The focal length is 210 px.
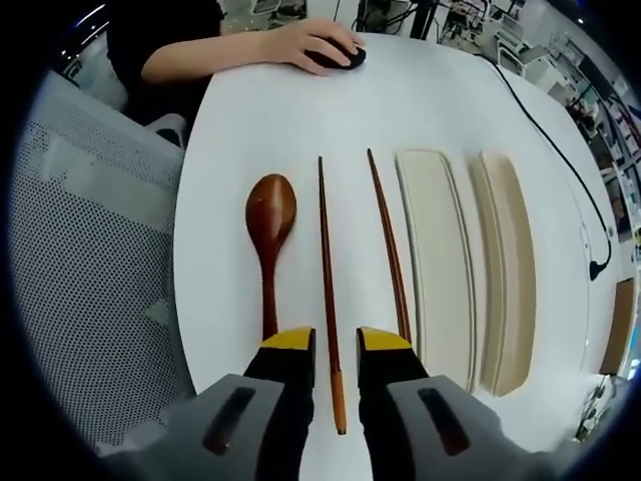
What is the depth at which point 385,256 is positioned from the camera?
15.4 cm

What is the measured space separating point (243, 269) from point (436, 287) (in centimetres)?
14.8

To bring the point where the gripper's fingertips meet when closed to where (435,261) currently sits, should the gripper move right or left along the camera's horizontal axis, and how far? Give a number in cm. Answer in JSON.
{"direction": "right", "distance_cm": 7.1}

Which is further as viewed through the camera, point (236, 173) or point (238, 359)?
point (236, 173)

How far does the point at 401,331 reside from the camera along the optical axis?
139 mm

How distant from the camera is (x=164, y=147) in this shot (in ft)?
0.550

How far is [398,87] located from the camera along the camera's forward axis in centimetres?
20.9

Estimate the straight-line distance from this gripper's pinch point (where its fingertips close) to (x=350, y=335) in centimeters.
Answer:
1.9

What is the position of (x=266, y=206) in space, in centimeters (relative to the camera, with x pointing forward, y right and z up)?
(15.1, -4.7, 2.1)

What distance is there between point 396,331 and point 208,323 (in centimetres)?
14.5

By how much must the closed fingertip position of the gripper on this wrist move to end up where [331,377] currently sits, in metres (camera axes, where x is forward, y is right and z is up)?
(0.001, -0.012, -0.048)

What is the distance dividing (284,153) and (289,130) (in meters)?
0.029

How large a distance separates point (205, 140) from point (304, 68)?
15.4 centimetres

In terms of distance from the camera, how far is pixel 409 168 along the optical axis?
0.174 metres

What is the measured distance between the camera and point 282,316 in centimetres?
14.1

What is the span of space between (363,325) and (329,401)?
6.8 centimetres

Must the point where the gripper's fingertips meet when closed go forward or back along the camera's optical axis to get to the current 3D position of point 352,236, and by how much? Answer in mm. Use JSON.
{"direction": "forward", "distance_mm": 30}

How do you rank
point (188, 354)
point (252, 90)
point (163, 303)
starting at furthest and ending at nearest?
point (252, 90)
point (163, 303)
point (188, 354)

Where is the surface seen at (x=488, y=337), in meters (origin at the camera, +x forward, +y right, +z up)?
(0.133, 0.139, -0.091)

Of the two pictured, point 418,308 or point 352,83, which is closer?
point 418,308

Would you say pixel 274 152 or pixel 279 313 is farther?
pixel 274 152

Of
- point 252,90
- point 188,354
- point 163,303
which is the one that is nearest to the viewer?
point 188,354

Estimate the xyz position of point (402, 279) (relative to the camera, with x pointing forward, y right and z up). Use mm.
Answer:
(149, 52, -33)

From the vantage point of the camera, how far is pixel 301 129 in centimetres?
18.6

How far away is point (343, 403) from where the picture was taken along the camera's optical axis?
0.399 ft

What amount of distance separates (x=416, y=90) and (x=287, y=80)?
0.163 meters

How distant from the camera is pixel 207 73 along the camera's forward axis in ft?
0.720
